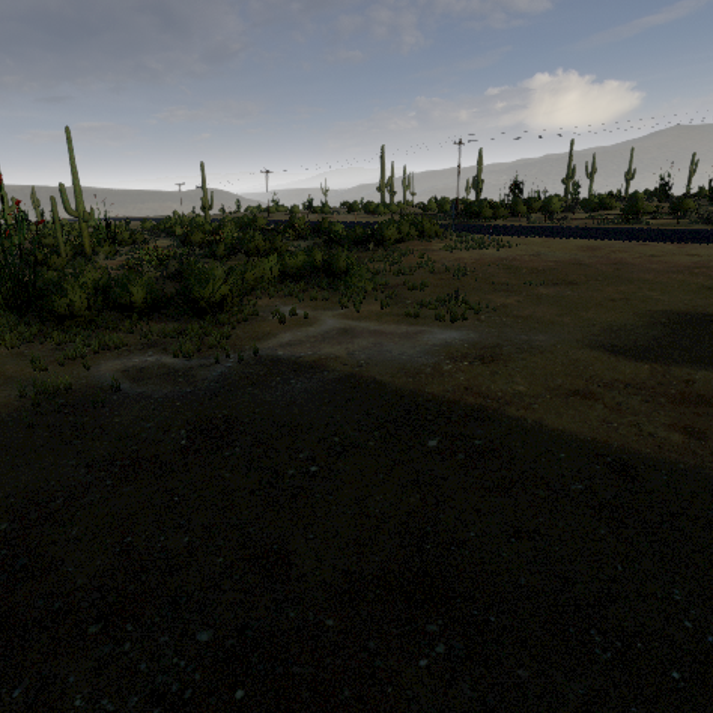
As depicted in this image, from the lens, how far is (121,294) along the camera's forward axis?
1656cm

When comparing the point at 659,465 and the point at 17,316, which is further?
the point at 17,316

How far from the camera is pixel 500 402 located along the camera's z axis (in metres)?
9.53

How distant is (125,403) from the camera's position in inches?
388

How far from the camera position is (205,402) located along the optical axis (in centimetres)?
983

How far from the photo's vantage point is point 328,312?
17392 mm

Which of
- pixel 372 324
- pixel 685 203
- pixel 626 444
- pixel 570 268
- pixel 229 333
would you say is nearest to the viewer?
pixel 626 444

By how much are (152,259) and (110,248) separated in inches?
346

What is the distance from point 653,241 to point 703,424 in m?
23.9

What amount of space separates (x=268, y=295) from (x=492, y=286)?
9344 millimetres

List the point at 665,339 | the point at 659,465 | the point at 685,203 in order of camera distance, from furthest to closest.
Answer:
1. the point at 685,203
2. the point at 665,339
3. the point at 659,465

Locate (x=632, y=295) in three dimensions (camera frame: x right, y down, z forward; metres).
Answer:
(9.41, -2.13, 17.50)

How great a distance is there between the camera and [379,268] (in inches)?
965

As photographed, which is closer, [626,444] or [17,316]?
[626,444]

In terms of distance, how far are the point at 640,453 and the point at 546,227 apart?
117 feet

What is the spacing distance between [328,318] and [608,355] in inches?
330

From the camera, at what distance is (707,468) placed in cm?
728

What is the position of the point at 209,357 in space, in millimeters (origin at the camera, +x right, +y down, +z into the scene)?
(-4018, 23, 12834)

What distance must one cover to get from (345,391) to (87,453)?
4.96 meters

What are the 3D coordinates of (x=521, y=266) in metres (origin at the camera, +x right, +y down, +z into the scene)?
(7.84, -4.33, 23.86)

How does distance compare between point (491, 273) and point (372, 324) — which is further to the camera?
point (491, 273)

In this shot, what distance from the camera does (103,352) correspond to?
1348cm

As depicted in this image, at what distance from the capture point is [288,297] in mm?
20261
